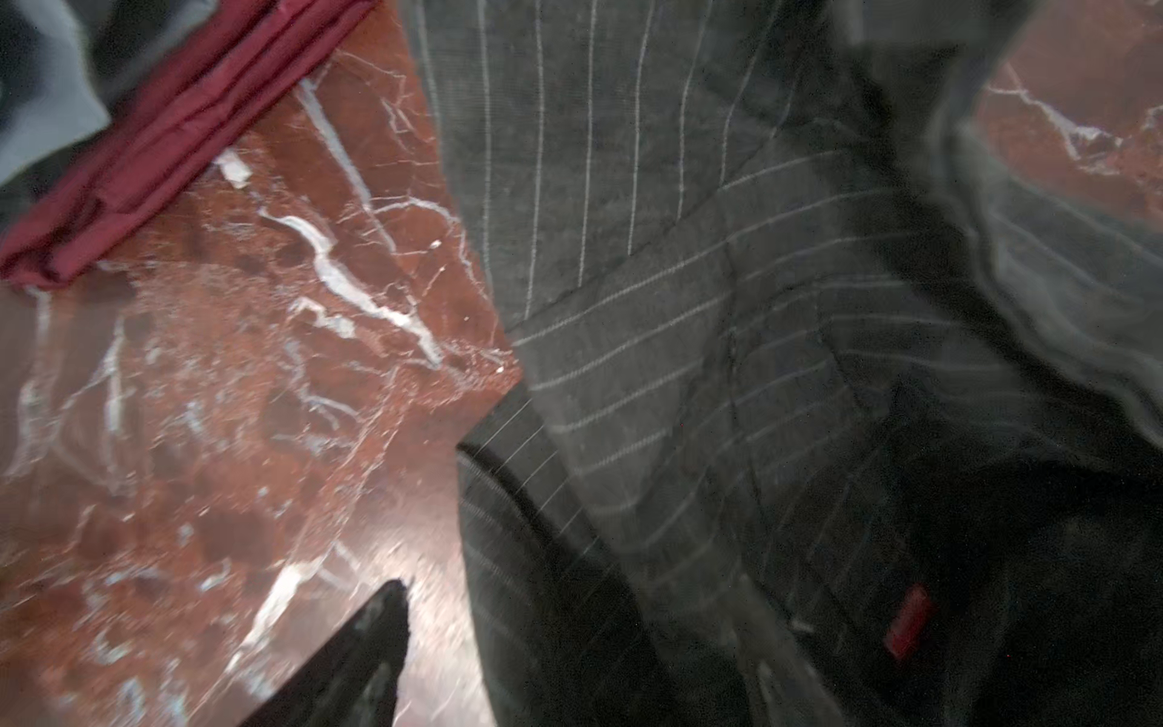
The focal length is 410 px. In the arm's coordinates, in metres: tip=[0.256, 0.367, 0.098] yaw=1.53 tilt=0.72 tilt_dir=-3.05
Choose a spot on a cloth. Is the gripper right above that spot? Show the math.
Cloth: at (240, 62)
Where the gripper would land: (584, 544)
Gap right in the image ≈ -0.168 m
Gap up in the image ≈ 0.219 m
Image right, in the arm's axes = (cos(yaw), sin(yaw)) = (cos(1.53), sin(1.53)) = (0.041, 0.999)
Image up, in the arm's axes = (-sin(yaw), cos(yaw)) = (-0.999, 0.041)
Move = gap right · image right + gap up · image up = -0.168 · (0.041, 0.999) + 0.219 · (-0.999, 0.041) = (-0.226, -0.159) m
Target = tip + move = (0.256, 0.367) + (-0.226, -0.159) = (0.030, 0.208) m
Length of the move = √((-0.226)² + (-0.159)²) = 0.276 m
Lined up (within 0.02 m)? 0.276 ≥ 0.02, so no
